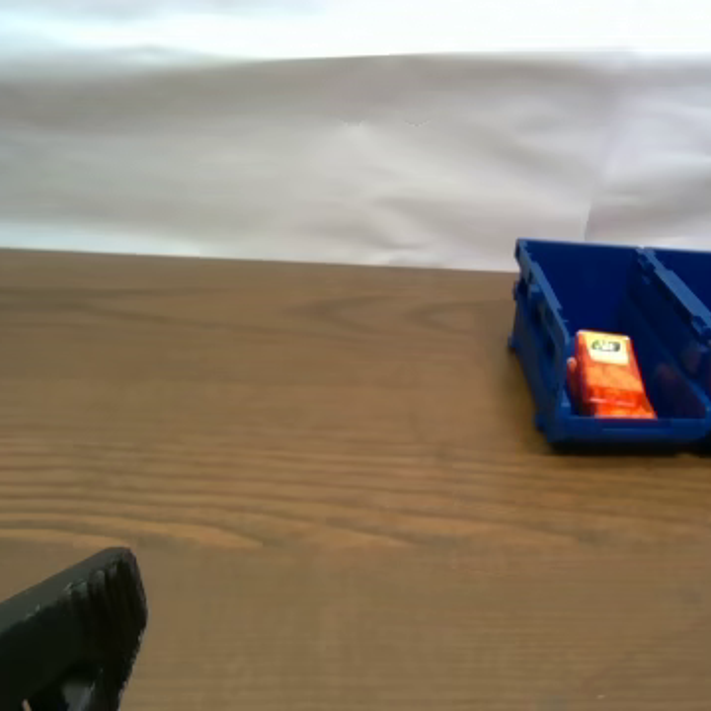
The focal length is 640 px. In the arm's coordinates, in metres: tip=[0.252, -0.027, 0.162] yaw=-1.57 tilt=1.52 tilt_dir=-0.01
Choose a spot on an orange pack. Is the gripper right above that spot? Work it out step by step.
Orange pack: at (603, 376)
Spot straight below the gripper: below the image
Offset right in the image ≈ 0.097 m
Offset up in the image ≈ 0.278 m
Image right, in the arm's axes = (cos(yaw), sin(yaw)) = (cos(-1.57), sin(-1.57)) = (0.001, -1.000)
Image up, in the arm's axes = (-sin(yaw), cos(yaw)) = (1.000, 0.001)
Move = offset right · image right + offset up · image up = 0.097 · (0.001, -1.000) + 0.278 · (1.000, 0.001) = (0.278, -0.097) m
Target = tip + move = (0.252, -0.027) + (0.278, -0.097) = (0.530, -0.124) m
Distance to move = √(0.278² + (-0.097)²) = 0.294 m
Lined up (within 0.02 m)? 0.294 ≥ 0.02, so no
